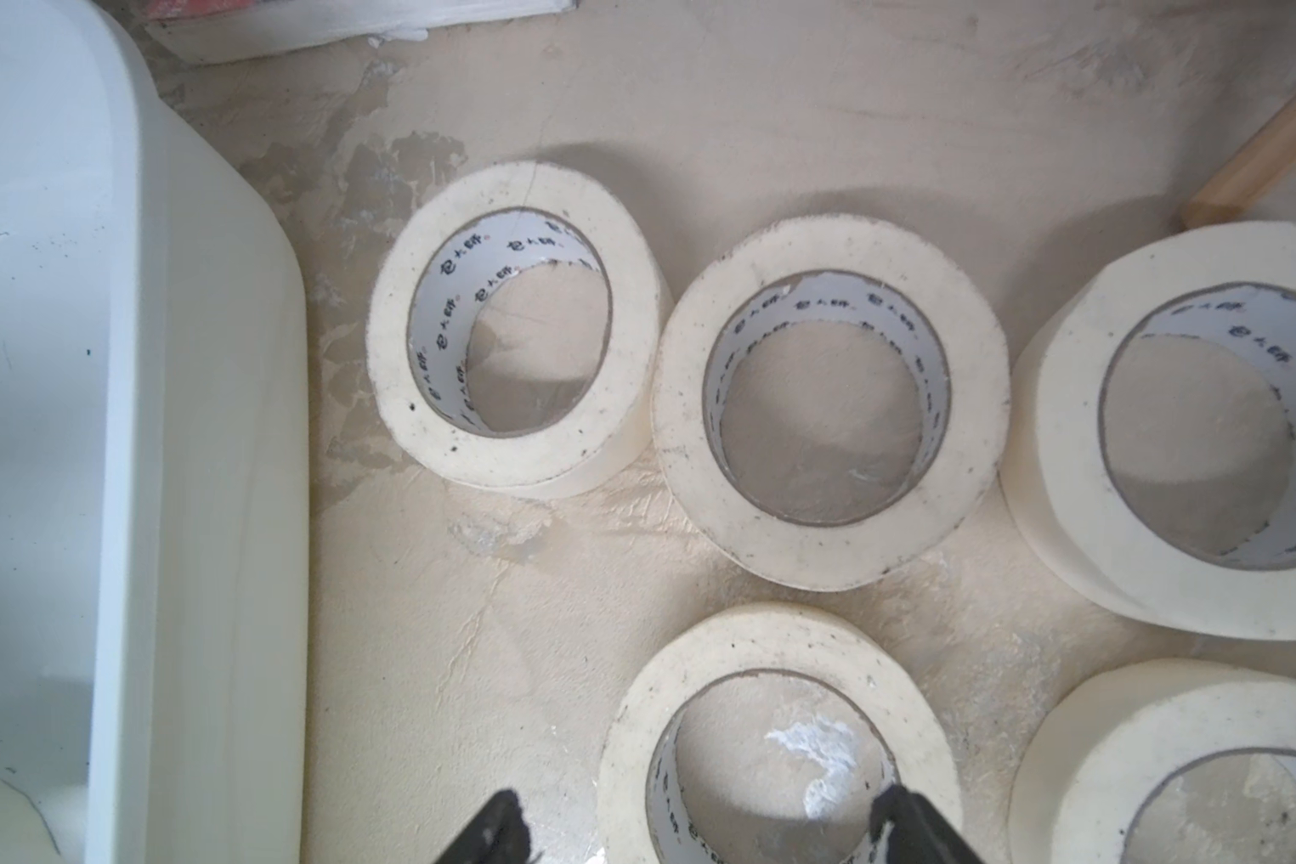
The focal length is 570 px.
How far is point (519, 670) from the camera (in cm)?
23.6
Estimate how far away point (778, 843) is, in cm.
21.6
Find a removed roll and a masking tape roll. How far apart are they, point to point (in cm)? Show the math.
Removed roll: pixel (515, 217), depth: about 21.7 cm
Masking tape roll: pixel (1274, 291), depth: about 17.2 cm
Offset in the image plane: about 24.7 cm
Depth offset = 21.7 - 17.2 = 4.5 cm
Distance = sqrt(offset in the image plane^2 + depth offset^2) = sqrt(24.7^2 + 4.5^2) = 25.1 cm
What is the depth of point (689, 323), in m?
0.199
